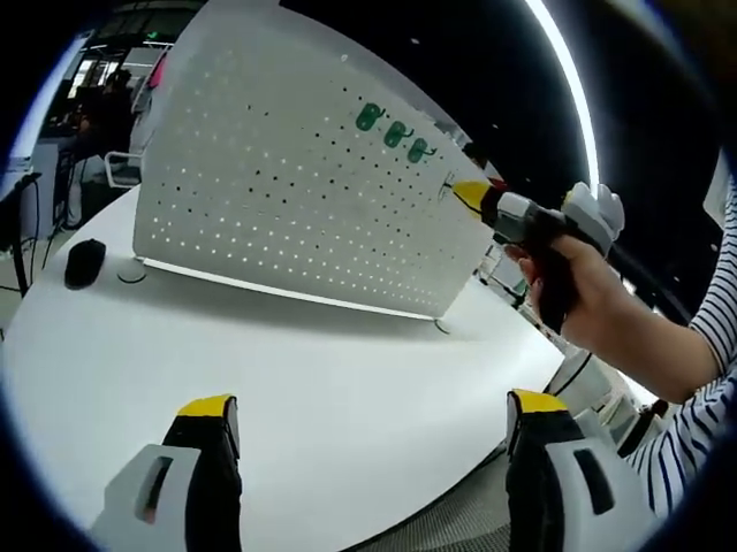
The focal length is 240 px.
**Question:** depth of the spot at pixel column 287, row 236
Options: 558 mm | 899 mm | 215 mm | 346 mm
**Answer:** 346 mm

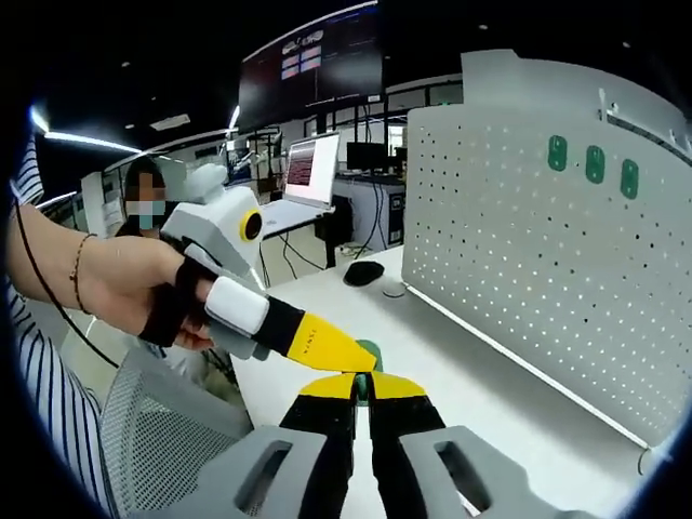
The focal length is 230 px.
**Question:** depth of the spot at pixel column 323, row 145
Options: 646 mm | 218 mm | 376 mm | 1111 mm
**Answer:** 646 mm

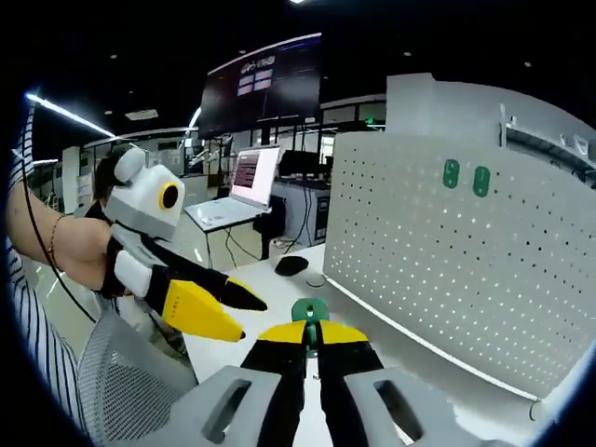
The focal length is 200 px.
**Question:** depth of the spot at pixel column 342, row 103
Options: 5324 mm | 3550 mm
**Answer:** 3550 mm

